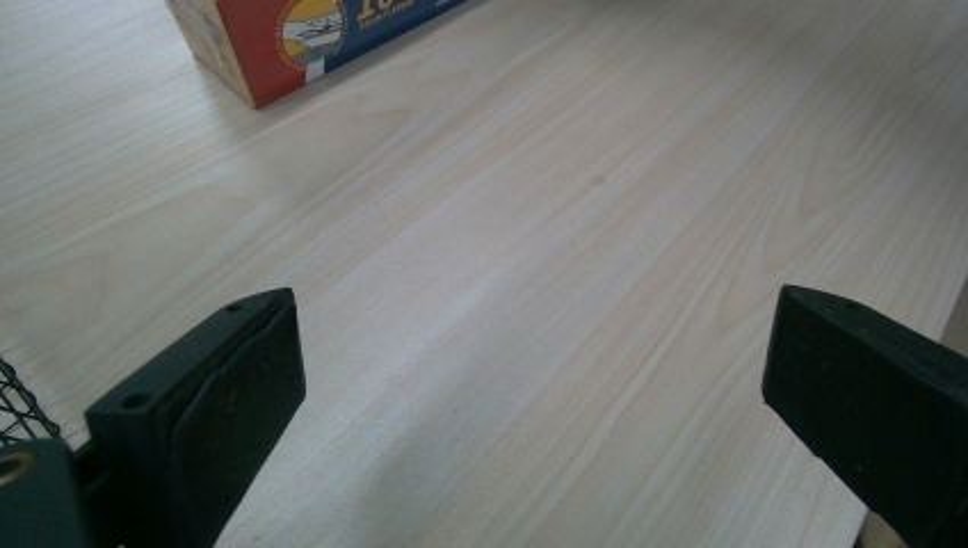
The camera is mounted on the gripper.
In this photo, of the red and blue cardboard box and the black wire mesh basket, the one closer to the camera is the black wire mesh basket.
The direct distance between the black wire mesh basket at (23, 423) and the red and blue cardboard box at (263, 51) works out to 0.156 m.
